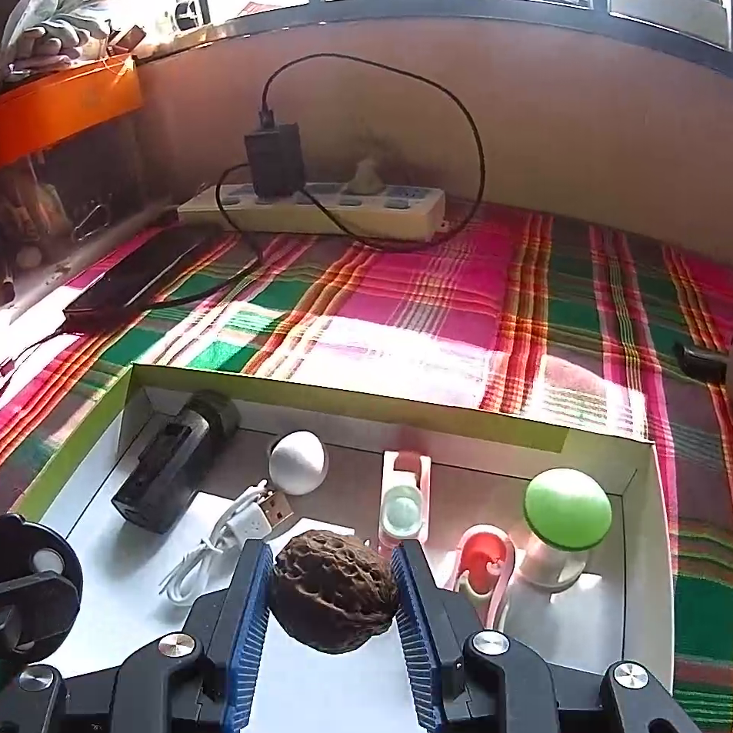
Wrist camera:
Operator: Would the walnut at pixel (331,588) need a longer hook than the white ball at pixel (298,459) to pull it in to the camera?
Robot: no
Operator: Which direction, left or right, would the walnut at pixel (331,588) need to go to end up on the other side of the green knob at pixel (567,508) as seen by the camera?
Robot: right
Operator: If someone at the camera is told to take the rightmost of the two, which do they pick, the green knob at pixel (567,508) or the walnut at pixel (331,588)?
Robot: the green knob
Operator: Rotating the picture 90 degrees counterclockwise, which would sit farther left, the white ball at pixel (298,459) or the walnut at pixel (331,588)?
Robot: the white ball
